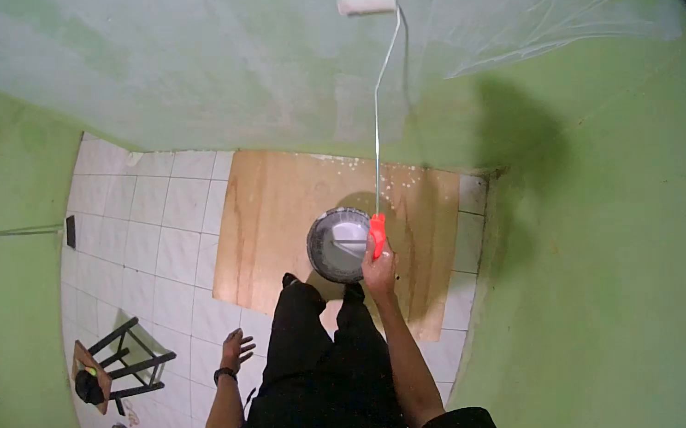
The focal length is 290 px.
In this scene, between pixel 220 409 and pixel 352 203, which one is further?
pixel 352 203

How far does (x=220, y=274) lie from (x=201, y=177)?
57.1cm

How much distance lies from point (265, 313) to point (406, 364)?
1.080 meters

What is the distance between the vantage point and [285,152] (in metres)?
1.432

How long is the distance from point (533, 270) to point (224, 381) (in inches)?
40.13

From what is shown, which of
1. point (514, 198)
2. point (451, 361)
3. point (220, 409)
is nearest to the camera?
point (220, 409)

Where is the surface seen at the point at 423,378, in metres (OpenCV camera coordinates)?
(0.145, 0.279, 0.418)

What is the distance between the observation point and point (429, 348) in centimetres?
129.7

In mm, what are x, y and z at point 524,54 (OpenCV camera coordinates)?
(428, -380, 483)

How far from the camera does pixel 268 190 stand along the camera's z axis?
4.738 ft

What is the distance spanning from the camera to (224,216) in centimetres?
144.5

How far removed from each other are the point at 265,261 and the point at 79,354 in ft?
3.774

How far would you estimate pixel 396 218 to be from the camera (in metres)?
1.385

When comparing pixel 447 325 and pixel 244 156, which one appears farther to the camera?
pixel 244 156

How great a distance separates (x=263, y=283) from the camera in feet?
4.572

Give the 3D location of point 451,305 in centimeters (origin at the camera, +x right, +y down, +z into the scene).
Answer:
(54.7, 44.2, 128.8)

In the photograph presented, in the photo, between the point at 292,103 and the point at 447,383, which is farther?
the point at 447,383

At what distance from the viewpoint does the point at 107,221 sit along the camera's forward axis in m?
1.467

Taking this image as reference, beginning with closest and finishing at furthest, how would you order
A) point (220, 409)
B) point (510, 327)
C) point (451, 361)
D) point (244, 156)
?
point (220, 409) → point (510, 327) → point (451, 361) → point (244, 156)

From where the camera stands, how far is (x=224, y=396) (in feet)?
1.391

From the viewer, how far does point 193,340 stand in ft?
4.410

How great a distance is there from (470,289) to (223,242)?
4.340ft

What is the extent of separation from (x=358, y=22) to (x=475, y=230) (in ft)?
3.789
